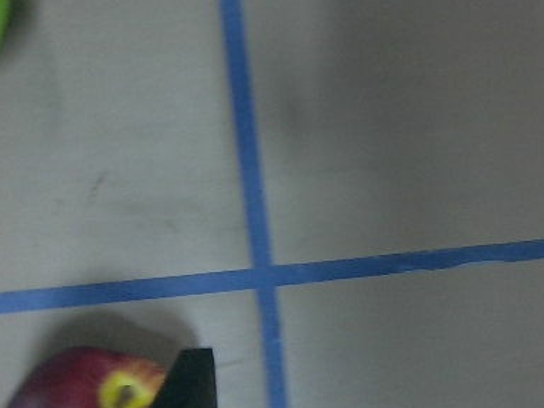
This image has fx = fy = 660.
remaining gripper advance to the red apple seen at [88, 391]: 9.4cm
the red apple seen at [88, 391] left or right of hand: left
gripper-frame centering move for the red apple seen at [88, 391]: left 12.2cm / down 6.0cm
